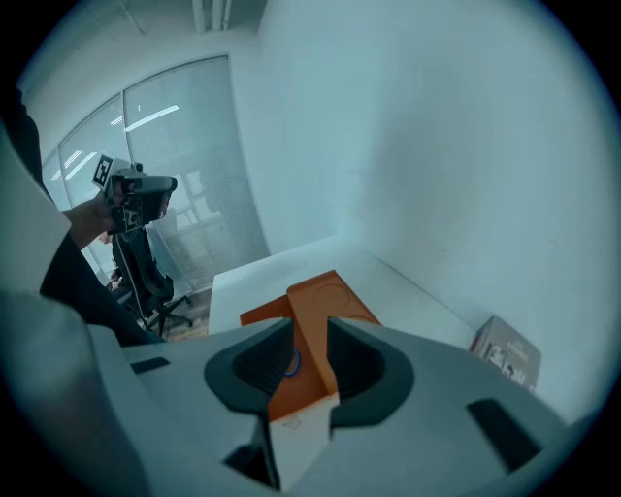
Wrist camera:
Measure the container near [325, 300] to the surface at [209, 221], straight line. 1391 mm.
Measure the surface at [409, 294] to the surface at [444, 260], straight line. 138 mm.
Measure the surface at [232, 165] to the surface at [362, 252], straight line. 1267 mm.
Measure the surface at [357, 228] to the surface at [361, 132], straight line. 340 mm.
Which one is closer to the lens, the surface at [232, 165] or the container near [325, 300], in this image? The container near [325, 300].
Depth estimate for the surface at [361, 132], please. 356 mm.
